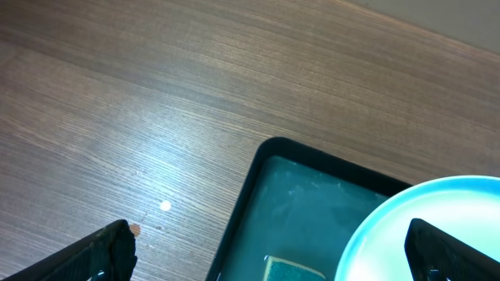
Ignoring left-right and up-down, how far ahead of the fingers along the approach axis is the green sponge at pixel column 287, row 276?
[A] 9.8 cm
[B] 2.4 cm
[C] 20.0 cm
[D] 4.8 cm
[A]
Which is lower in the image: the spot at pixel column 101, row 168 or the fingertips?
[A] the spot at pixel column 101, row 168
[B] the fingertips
[B]
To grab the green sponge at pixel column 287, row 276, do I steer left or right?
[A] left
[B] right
[B]
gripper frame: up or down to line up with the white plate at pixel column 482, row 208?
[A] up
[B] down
[B]
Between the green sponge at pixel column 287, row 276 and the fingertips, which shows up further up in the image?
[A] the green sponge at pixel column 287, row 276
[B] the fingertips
[B]
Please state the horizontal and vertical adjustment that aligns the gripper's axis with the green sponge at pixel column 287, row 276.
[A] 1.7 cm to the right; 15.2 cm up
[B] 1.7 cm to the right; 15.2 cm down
[B]
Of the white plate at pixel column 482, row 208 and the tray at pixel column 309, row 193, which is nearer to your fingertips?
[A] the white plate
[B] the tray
[A]
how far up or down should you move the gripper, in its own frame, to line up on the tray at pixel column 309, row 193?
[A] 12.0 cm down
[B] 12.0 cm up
[A]
